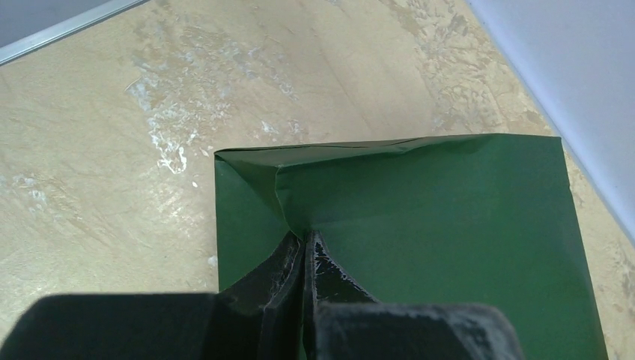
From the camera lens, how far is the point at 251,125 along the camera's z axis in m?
0.255

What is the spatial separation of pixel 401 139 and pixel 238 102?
14.5 centimetres

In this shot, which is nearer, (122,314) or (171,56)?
(122,314)

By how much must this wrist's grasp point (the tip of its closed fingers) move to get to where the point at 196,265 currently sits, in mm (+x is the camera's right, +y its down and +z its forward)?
(-82, 34, 80)

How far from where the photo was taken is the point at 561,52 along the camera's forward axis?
32.5cm

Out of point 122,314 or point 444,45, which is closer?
point 122,314

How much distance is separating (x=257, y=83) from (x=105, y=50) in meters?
0.110

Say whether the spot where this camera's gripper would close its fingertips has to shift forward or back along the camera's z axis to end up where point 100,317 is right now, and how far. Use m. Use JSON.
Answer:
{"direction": "back", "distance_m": 0.117}

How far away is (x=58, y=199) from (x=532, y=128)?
0.425 metres

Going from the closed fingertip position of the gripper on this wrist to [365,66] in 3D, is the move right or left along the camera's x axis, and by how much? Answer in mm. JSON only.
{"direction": "right", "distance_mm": 47}

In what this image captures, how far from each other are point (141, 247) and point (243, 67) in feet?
0.512

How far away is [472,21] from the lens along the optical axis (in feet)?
1.111

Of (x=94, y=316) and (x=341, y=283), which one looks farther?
(x=341, y=283)

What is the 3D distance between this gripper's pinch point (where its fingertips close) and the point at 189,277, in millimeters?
123

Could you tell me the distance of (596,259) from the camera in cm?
34.0

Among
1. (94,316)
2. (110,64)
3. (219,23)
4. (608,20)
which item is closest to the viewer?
(94,316)

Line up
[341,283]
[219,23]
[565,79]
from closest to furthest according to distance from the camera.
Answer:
[341,283] → [219,23] → [565,79]

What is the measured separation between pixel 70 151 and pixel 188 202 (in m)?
0.083

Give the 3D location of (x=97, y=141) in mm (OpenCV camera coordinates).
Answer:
(-156, -29, 222)

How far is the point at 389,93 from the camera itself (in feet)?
0.970

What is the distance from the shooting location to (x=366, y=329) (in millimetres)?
31

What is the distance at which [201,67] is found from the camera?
0.820 ft

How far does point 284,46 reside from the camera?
273 mm

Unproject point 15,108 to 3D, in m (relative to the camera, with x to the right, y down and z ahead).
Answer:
(-0.202, -0.049, 0.211)

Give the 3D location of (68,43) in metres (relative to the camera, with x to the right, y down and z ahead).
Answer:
(-0.179, -0.098, 0.225)

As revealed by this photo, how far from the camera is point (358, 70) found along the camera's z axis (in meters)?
0.290

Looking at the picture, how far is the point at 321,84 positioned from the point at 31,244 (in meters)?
0.234
